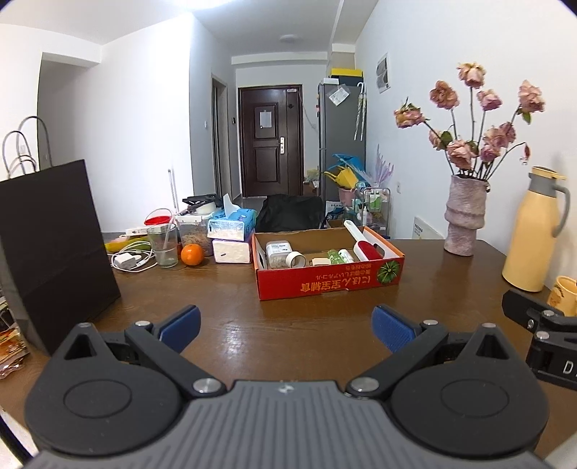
Q: Tell me if the brown wooden table seen at (216, 299) is nearer to the camera than 120 centimeters.
A: Yes
Q: What's the z-distance of the red cardboard box seen at (325, 283) from the camera? In cm, please. Just the number.
A: 55.3
Q: How much extra depth does the spot at pixel (423, 209) have over the white tube seen at (342, 254)? In cm, please. Just the number.
A: 87.0
Q: What's the distance from my viewpoint to the spot at pixel (334, 13)? In cm, please. Just the number.
A: 235.3
Q: From the white jar seen at (278, 253), how far is the spot at pixel (97, 233)? In cm, please. Just the number.
A: 43.7
Q: Give me the range from the camera to the white jar seen at (278, 253). In cm, please. Just the number.
A: 67.4
